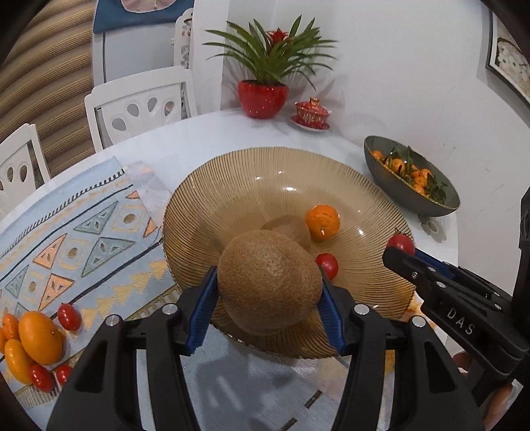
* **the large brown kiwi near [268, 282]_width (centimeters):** 5.0
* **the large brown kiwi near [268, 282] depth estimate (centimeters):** 8.4
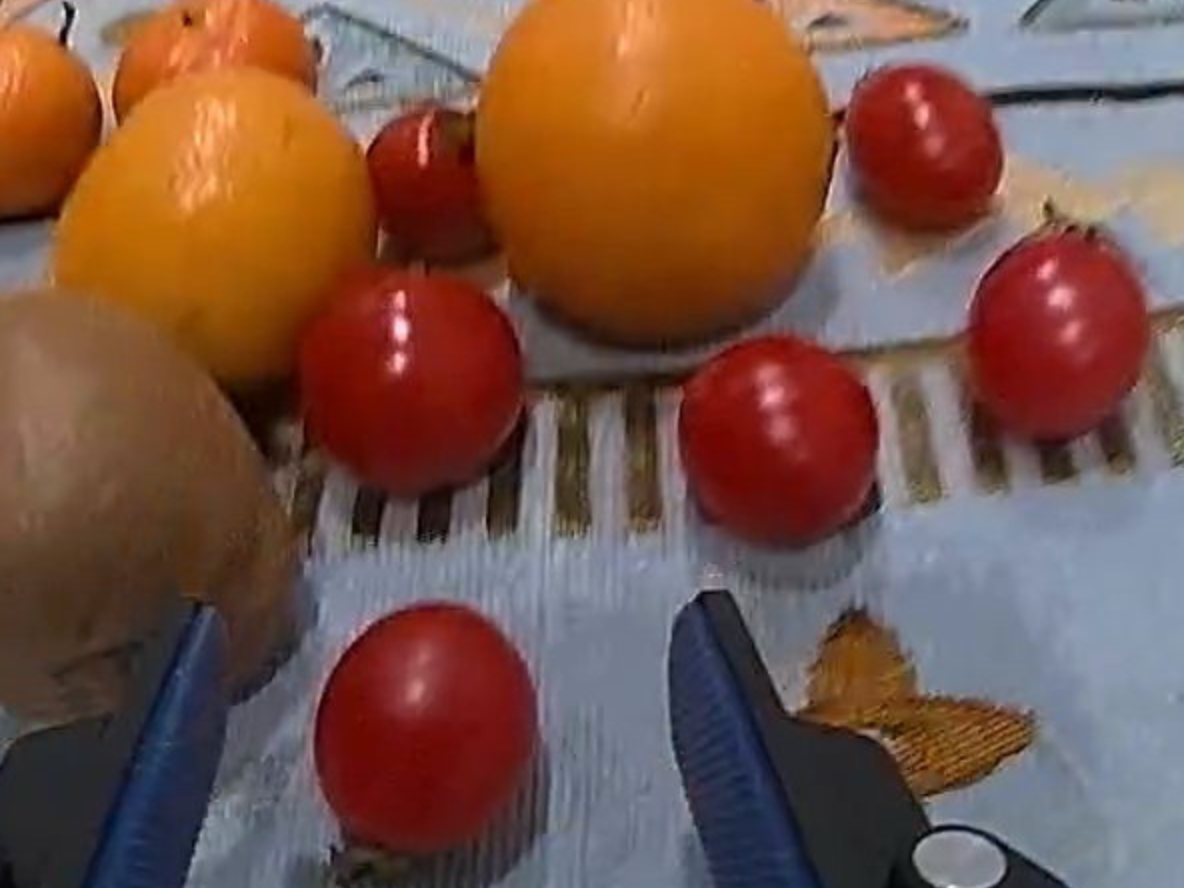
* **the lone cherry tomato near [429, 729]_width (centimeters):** 2.8
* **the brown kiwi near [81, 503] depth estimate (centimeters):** 13.9
